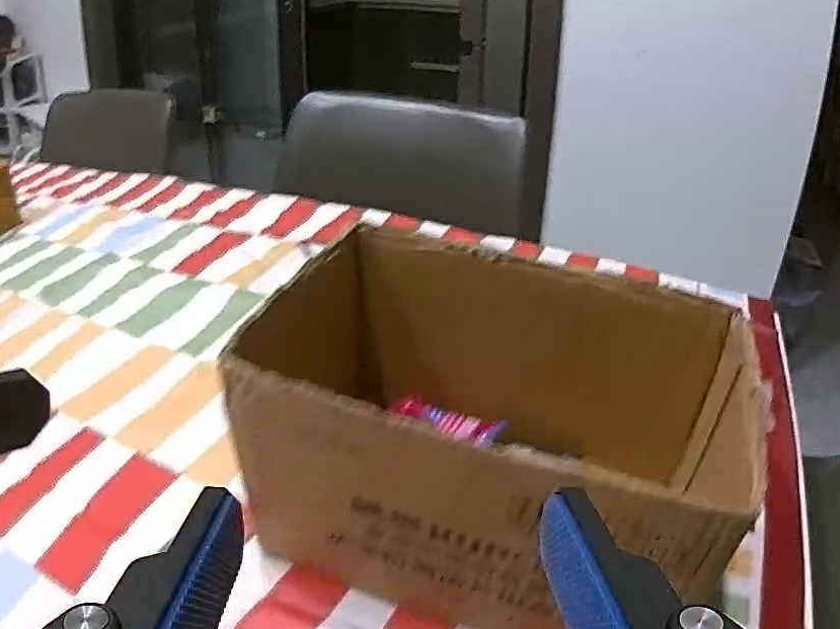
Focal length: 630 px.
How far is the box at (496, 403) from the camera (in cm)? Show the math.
Actual span ~ 19.3 cm
Edges: (451, 621), (526, 261)
Span in pixels = sqrt((526 - 451)**2 + (621 - 261)**2) = 368 px
Distance = focal length * actual span / span in pixels = 630 * 19.3 / 368 = 33.0 cm
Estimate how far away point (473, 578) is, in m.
0.27
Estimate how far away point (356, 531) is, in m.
0.28
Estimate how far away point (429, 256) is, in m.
0.35
